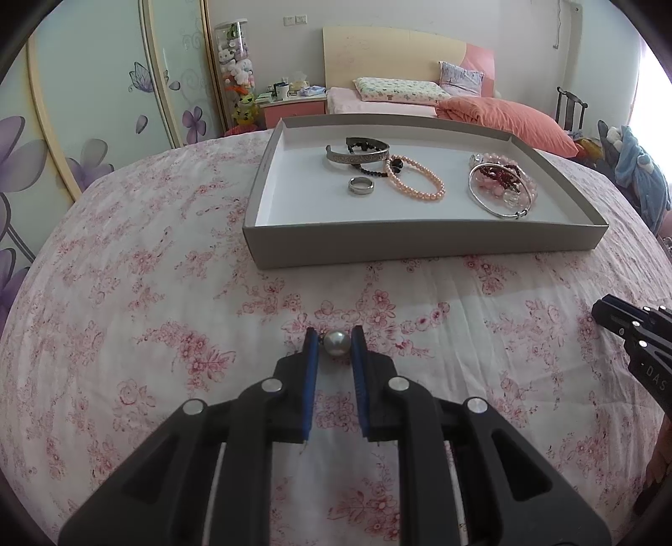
Query: How far from the camera would you say the surface at (258, 388) is? Round it.
Result: 7 centimetres.
Query: How far from the camera would you say the surface at (408, 226) is? Round it.
Result: 14 centimetres.
Query: How far from the camera would you say the surface at (135, 340) is? Round it.
Result: 12 centimetres.
Query: How far from the camera would you say the surface at (163, 340) is? Round it.
Result: 13 centimetres.
Query: How far from the camera would you say the surface at (453, 128) is? Round it.
Result: 27 centimetres.
